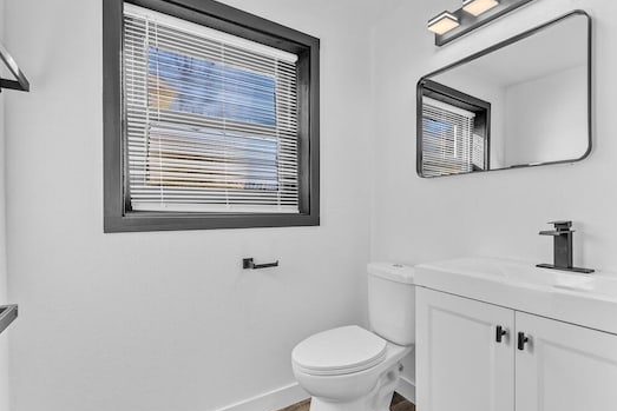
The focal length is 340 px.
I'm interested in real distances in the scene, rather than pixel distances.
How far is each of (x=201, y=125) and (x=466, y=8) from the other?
1408 millimetres

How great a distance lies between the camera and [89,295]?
146 cm

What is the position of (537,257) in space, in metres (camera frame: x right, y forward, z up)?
(0.97, 1.41, -0.22)

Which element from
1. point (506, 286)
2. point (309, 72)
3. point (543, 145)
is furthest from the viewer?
point (309, 72)

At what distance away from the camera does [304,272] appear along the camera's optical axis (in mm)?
2016

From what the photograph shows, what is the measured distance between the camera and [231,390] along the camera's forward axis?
178 centimetres

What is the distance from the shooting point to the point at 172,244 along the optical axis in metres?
1.64

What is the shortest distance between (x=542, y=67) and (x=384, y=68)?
0.98m

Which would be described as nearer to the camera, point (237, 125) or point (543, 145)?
point (543, 145)

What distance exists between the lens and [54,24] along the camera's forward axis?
142cm

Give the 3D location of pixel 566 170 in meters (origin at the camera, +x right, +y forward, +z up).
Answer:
(1.03, 1.32, 0.14)

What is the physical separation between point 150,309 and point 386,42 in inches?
80.5

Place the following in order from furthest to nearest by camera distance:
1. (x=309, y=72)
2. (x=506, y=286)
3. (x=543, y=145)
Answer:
1. (x=309, y=72)
2. (x=543, y=145)
3. (x=506, y=286)

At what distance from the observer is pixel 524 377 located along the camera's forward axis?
1.05 meters

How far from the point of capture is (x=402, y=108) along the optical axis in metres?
2.06

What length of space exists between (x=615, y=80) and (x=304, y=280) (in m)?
1.65

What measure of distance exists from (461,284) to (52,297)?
1.60 metres

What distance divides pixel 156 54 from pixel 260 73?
21.5 inches

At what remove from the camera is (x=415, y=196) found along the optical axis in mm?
1981

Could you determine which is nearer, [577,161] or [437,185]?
[577,161]

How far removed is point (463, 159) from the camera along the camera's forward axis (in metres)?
1.71

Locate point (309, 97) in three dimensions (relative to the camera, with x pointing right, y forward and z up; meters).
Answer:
(0.01, 2.06, 0.65)

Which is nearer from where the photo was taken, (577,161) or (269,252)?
(577,161)
